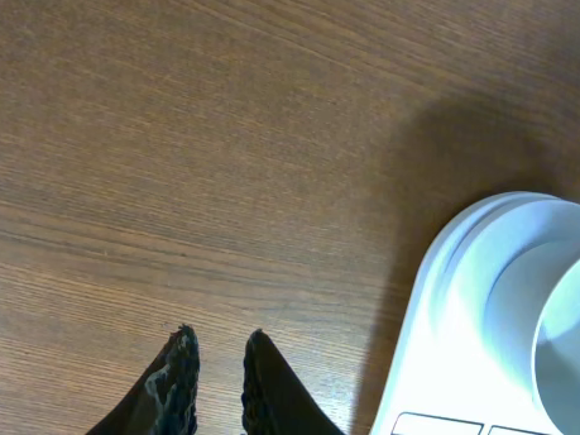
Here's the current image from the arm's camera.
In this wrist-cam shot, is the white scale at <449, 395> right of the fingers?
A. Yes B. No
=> A.
